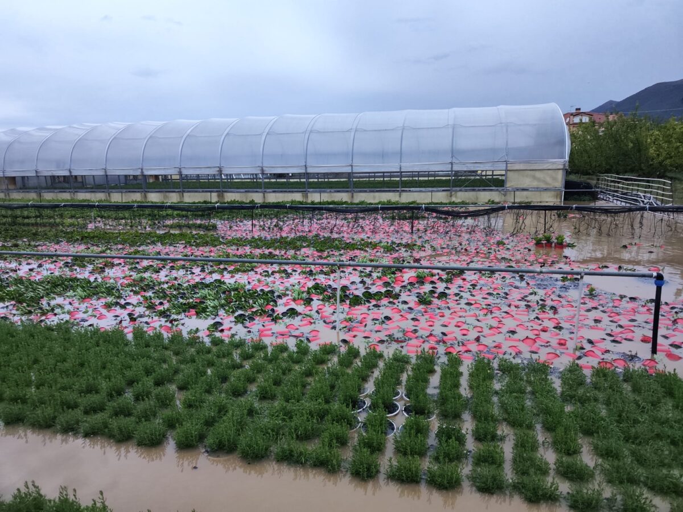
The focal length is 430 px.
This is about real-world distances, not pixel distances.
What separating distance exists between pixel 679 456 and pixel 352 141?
919 inches

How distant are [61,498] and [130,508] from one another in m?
0.49

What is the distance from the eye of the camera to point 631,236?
45.5 ft

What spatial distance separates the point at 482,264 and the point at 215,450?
7681 millimetres

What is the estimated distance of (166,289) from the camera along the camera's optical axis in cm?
831

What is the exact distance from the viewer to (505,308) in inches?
282

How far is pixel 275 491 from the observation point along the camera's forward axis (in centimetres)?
328

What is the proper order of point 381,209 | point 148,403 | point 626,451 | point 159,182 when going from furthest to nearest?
point 159,182, point 381,209, point 148,403, point 626,451

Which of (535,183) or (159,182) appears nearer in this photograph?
(535,183)

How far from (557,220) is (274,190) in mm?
15407

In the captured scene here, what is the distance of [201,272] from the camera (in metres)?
9.70

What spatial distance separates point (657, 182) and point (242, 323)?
32.4 meters

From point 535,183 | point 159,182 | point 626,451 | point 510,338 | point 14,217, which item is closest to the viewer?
point 626,451

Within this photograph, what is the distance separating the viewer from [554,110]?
23953mm

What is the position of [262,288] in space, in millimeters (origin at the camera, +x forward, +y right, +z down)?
(8320, -1509, 615)

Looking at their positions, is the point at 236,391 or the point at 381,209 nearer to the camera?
the point at 236,391

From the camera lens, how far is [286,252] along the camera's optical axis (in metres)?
12.0

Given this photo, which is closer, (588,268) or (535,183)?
(588,268)

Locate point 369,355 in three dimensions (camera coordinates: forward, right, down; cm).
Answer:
(529, 34, 122)

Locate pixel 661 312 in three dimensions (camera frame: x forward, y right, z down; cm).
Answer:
(675, 497, 88)

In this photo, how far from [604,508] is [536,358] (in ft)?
7.84

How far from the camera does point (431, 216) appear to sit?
18.3m

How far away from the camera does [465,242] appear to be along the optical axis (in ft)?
43.0
